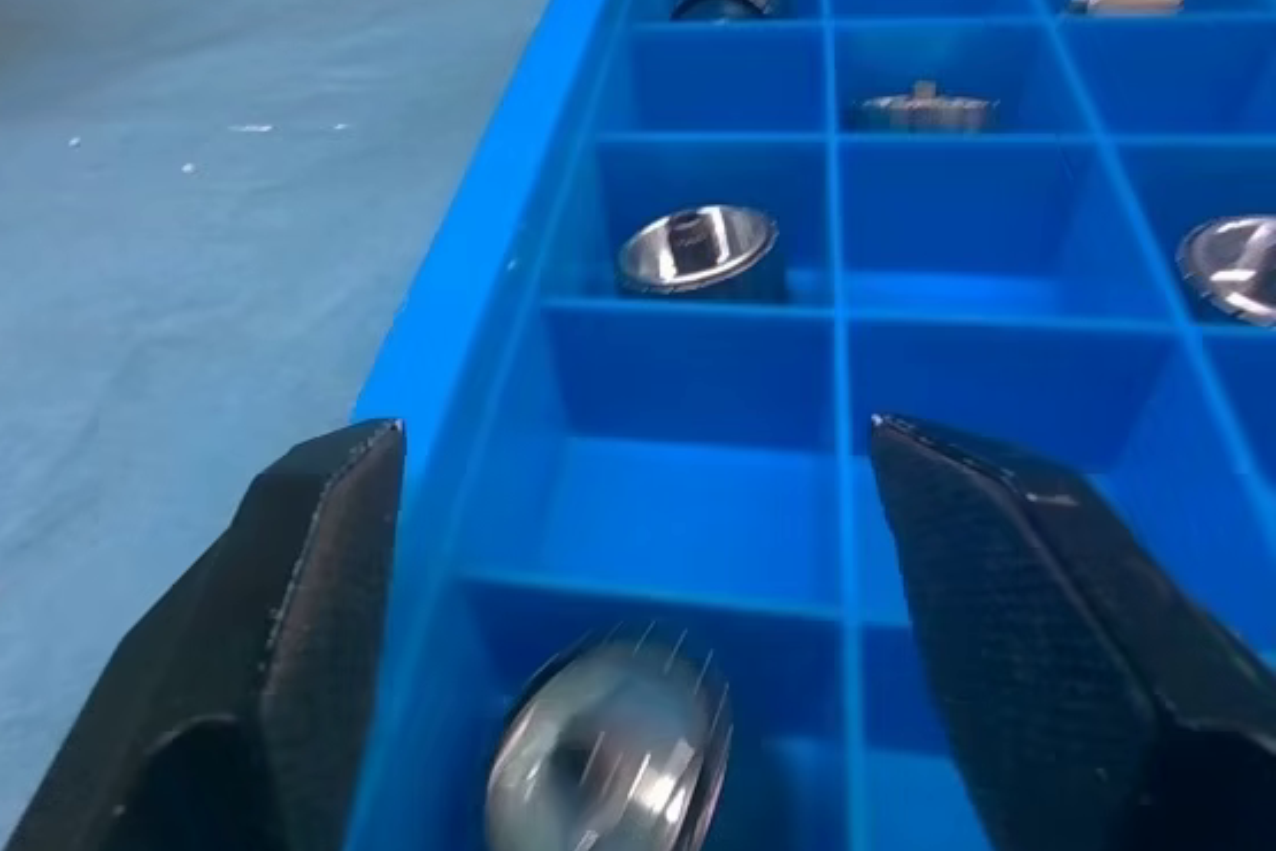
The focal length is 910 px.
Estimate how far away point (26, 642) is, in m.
0.16
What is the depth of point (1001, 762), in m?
0.07
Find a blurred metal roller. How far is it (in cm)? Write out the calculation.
Location: (610, 773)
Edge pixels: (500, 749), (714, 813)
Size in the image = √((714 - 500)² + (813 - 749)²) = 223 px
True size ≈ 2.6 cm
Depth = focal length × true size / size in the image = 910 × 2.6 / 223 = 10.6 cm
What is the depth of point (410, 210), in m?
0.25
